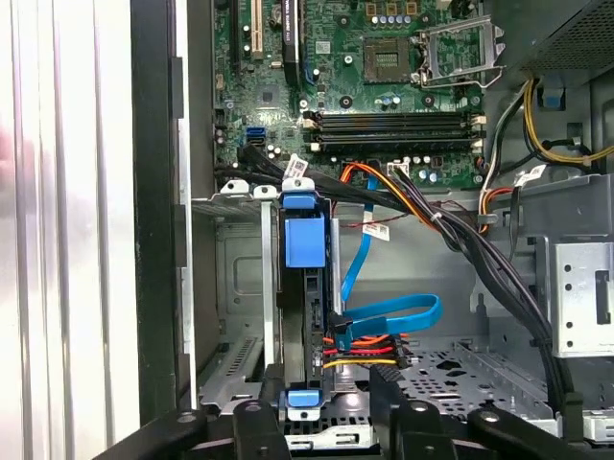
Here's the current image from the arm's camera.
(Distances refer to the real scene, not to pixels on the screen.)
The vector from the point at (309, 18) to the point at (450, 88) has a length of fourteen centimetres.
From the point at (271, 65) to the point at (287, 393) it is twenty-eight centimetres.
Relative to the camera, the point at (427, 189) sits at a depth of thirty-five centimetres.
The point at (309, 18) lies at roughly thirty-five centimetres from the camera.
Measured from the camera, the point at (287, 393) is twenty centimetres away.
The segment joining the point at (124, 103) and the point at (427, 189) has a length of thirty centimetres.
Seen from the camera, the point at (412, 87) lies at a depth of thirty-five centimetres.
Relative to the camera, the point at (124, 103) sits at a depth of thirty-seven centimetres.
